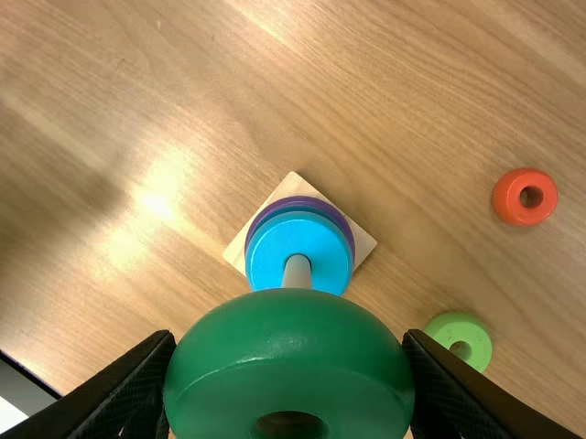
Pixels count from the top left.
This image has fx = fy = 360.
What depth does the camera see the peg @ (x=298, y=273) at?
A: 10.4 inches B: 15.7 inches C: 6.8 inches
C
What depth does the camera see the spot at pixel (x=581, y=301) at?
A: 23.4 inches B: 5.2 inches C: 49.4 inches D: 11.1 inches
D
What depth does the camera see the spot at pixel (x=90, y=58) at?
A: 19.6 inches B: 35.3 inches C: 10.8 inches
C
